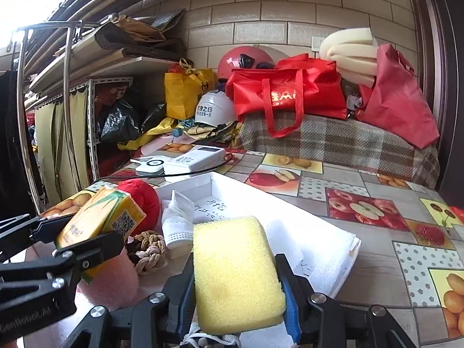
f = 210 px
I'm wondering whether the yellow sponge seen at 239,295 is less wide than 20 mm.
No

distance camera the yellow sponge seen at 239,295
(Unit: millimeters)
88 mm

